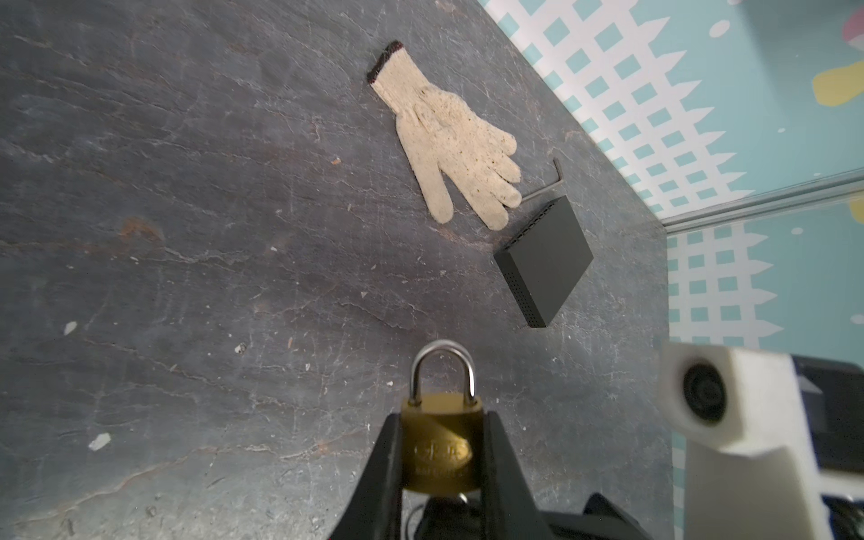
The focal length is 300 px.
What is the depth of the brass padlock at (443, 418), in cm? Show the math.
Actual span ≈ 2.3 cm
Opposite edges: (401, 418), (483, 418)
Span in the image = 483 - 401 = 82 px
Depth = focal length · actual span / span in the image = 300 · 2.3 / 82 = 8.4 cm
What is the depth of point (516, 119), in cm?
43.4
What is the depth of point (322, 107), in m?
0.267
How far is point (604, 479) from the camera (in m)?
0.417
